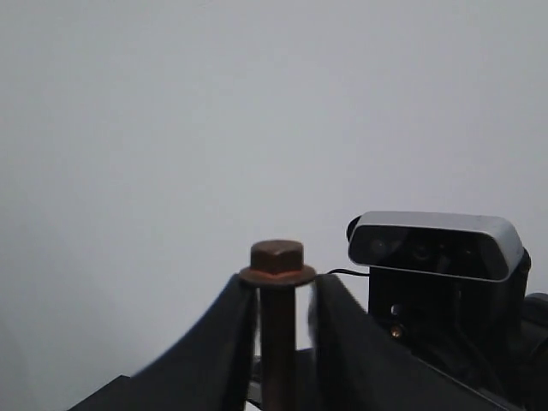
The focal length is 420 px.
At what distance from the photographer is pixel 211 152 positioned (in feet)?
1.936

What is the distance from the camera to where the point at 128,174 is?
0.615 meters

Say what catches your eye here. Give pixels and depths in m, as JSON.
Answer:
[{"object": "bolt", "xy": [277, 343], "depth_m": 0.113}]

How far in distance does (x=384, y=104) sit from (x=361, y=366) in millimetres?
509

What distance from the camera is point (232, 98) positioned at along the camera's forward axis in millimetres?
578

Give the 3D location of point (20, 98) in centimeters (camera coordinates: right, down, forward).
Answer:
(-37.7, -13.1, 63.4)

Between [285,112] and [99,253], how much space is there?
34.9 cm

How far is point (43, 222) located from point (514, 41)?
2.258 feet

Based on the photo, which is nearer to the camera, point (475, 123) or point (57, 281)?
point (475, 123)

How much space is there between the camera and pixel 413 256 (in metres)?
0.199

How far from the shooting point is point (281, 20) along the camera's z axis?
55.4cm

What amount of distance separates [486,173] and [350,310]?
0.512 m

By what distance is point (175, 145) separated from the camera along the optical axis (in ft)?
1.960

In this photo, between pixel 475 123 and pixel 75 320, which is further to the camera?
pixel 75 320

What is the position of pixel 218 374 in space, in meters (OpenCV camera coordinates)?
(-0.009, 0.031, 0.069)

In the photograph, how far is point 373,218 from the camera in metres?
0.216

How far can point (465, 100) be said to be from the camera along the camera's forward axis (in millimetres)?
530
